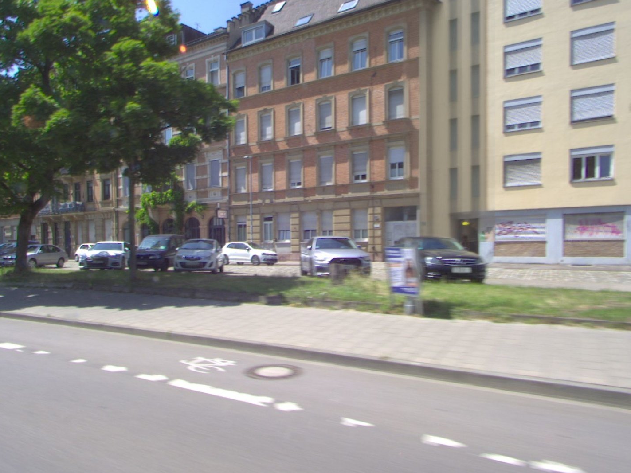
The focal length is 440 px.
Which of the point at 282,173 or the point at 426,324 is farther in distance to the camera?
the point at 282,173

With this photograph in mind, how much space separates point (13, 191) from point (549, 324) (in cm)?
1838

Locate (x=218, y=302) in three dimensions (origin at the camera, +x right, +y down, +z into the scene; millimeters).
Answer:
(-2363, 1545, 10381)

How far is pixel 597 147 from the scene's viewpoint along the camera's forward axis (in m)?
21.7

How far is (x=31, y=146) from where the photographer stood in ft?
47.4

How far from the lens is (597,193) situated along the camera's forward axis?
70.9 ft

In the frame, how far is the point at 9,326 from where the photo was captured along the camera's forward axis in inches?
346

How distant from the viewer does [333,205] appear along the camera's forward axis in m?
28.2

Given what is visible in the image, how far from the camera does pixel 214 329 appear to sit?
25.2 ft

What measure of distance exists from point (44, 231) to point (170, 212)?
2058 centimetres

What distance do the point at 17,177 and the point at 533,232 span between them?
80.4ft

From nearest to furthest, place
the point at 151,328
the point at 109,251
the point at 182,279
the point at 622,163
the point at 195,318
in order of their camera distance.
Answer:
the point at 151,328 < the point at 195,318 < the point at 182,279 < the point at 109,251 < the point at 622,163

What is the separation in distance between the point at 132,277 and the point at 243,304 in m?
5.81

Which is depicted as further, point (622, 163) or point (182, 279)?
point (622, 163)

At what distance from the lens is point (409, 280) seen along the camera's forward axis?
26.5ft

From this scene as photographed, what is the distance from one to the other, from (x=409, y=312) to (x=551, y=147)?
18368mm

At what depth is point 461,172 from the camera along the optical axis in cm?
2461

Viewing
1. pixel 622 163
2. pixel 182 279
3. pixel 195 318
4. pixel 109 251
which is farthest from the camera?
pixel 622 163

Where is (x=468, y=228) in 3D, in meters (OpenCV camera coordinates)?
(8.38, -0.40, 24.65)

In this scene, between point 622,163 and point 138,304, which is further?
point 622,163

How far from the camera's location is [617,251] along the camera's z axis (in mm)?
21283

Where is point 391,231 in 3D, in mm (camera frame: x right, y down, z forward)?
(4564, -270, 26785)

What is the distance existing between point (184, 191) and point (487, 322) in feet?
100
